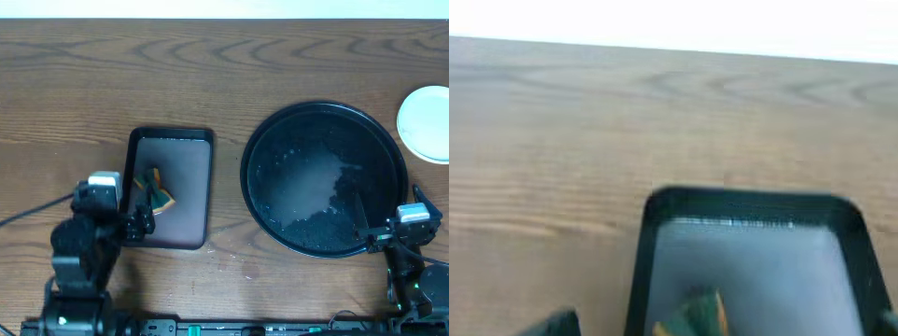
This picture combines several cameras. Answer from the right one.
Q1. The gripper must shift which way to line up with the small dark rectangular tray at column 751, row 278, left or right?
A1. right

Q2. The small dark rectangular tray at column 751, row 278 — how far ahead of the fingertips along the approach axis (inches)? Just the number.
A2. 6.9

